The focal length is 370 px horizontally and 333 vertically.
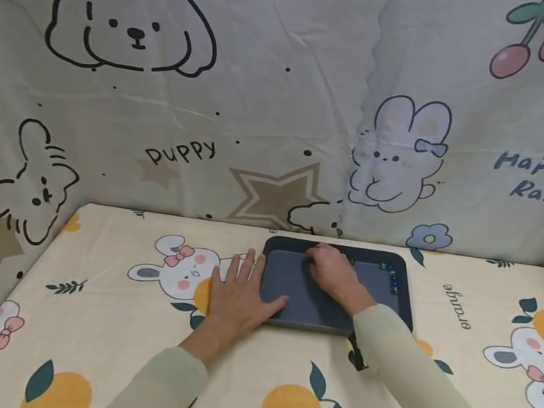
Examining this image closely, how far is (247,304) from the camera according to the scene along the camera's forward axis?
21.96 inches

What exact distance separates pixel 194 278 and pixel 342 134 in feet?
1.257

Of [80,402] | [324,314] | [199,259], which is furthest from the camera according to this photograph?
[199,259]

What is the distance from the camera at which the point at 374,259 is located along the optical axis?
2.367 ft

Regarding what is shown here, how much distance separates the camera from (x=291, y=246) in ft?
2.357

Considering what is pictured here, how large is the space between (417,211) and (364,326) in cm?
31.1

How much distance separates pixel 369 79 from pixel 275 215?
13.75 inches

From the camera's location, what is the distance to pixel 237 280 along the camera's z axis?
0.617 metres

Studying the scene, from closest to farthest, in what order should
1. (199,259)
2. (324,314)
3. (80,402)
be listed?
(80,402), (324,314), (199,259)

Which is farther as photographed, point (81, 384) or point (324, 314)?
point (324, 314)

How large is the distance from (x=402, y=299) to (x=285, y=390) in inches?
10.25

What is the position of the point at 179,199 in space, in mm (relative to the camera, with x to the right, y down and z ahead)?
(-186, -10, 754)

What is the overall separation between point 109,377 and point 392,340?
407 mm

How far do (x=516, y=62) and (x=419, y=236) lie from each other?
39.5cm

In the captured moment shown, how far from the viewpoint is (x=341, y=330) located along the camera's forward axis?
597 millimetres

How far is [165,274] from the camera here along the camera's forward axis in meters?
0.674

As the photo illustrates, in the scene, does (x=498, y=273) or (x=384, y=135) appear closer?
(x=384, y=135)

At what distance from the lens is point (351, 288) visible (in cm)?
55.6

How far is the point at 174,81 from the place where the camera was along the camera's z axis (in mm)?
567

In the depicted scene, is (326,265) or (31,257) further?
(31,257)

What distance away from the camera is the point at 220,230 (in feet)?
2.513

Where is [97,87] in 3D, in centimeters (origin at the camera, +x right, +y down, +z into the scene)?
(-27.5, -20.5, 59.6)

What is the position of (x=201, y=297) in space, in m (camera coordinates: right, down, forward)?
(-0.121, 0.179, 0.643)
